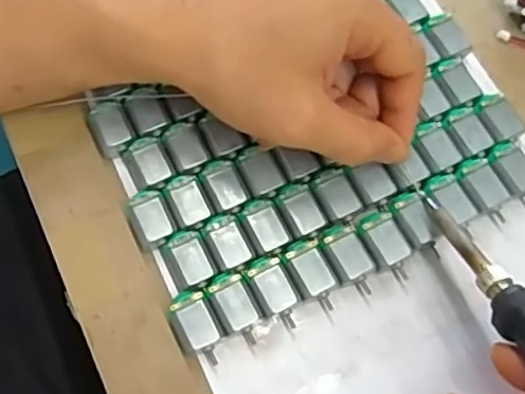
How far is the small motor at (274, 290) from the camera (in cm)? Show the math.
Edge pixels: (259, 258), (288, 317)
Physical size ≈ 3.1 cm
Apparent size = √((288 − 259)² + (317 − 258)²) = 66 px
Focal length ≈ 650 px
Distance = focal length × physical size / apparent size = 650 × 3.1 / 66 = 30.5 cm
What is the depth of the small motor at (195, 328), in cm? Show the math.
Edge pixels: (180, 293), (214, 365)
Physical size ≈ 3.6 cm
Apparent size = √((214 − 180)² + (365 − 293)²) = 80 px
Distance = focal length × physical size / apparent size = 650 × 3.6 / 80 = 29.2 cm
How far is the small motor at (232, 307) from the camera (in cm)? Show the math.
Edge pixels: (218, 276), (246, 330)
Physical size ≈ 2.8 cm
Apparent size = √((246 − 218)² + (330 − 276)²) = 61 px
Distance = focal length × physical size / apparent size = 650 × 2.8 / 61 = 29.8 cm
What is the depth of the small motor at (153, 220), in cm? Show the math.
Edge pixels: (138, 193), (159, 241)
Physical size ≈ 2.6 cm
Apparent size = √((159 − 138)² + (241 − 193)²) = 52 px
Distance = focal length × physical size / apparent size = 650 × 2.6 / 52 = 32.5 cm
